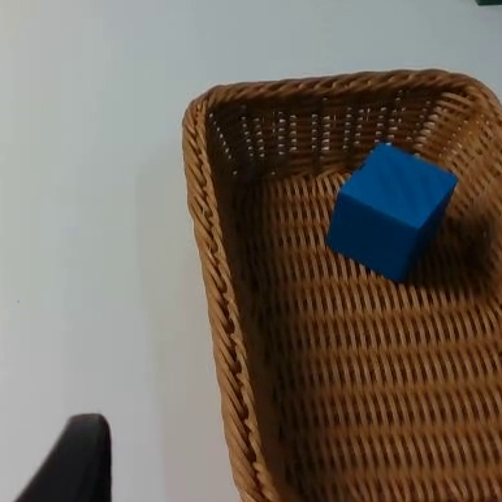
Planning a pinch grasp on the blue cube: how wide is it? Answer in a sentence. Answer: The real width of the blue cube is roughly 6.1 cm.
